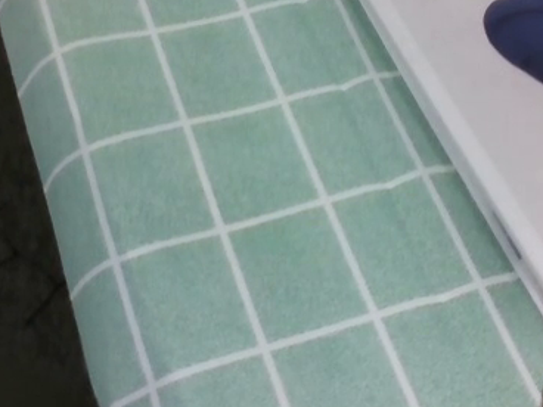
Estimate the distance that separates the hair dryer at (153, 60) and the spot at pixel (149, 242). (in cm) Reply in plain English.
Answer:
The camera can't see the hair dryer from here.
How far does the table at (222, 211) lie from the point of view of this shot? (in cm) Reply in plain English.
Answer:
Close to 31.6 centimeters.
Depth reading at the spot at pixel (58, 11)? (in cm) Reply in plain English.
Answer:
36.3 centimeters from the camera.
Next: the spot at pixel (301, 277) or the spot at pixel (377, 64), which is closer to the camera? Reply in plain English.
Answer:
The spot at pixel (301, 277) sits closer.
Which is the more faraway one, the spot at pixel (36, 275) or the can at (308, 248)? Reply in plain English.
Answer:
I don't see the can anywhere in the frame.
